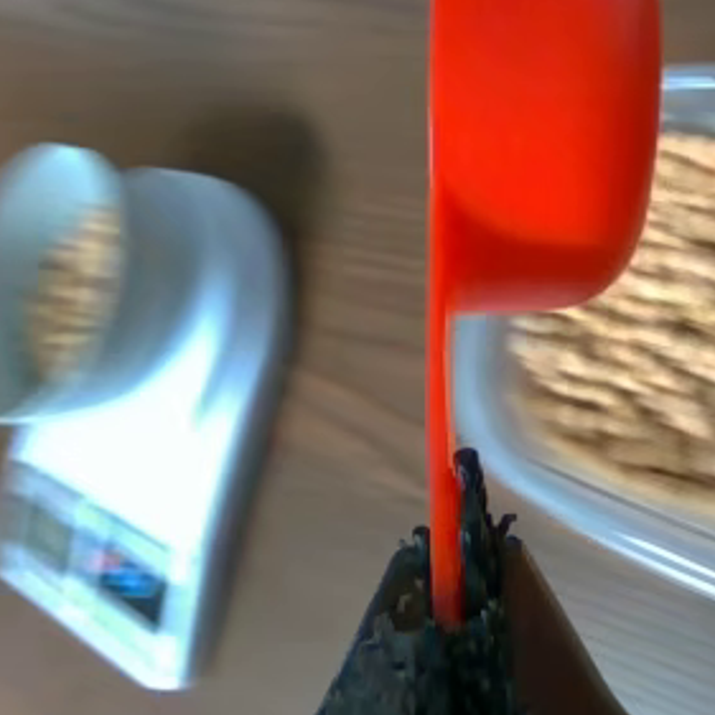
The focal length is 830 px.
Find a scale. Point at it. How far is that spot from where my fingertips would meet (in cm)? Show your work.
Where the fingertips would meet: pixel (435, 619), depth ~ 9.5 cm
Scale: pixel (131, 469), depth ~ 37.4 cm
Ahead = object depth - fingertip depth = 37.4 - 9.5 = 27.9 cm
Right of the fingertips ~ -13.9 cm
Down from the fingertips ~ 3.5 cm
Straight-line distance = sqrt(ahead**2 + right**2 + down**2) = sqrt(27.9**2 + (-13.9)**2 + 3.5**2) = 31.4 cm
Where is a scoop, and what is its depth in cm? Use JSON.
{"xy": [543, 39], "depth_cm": 9.9}
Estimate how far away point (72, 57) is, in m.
0.537
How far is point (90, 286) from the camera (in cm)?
37.0
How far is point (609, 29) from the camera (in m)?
0.100
